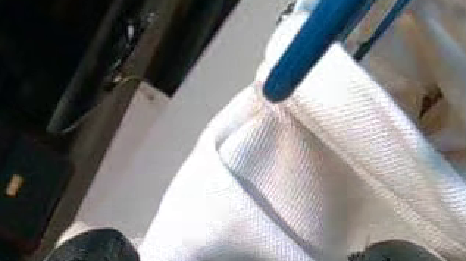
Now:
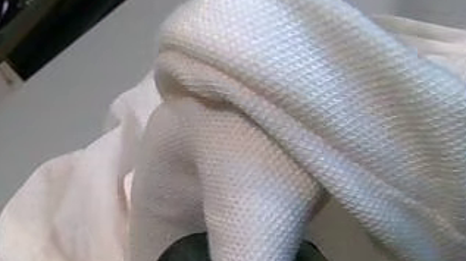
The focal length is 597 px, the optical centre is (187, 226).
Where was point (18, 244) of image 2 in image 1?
hidden
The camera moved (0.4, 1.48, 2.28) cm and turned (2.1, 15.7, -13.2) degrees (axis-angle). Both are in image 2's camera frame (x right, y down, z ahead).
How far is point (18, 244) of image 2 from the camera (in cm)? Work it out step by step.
Same point in image 1: hidden, so can't triangulate
Depth by eye ≈ 35.2 cm
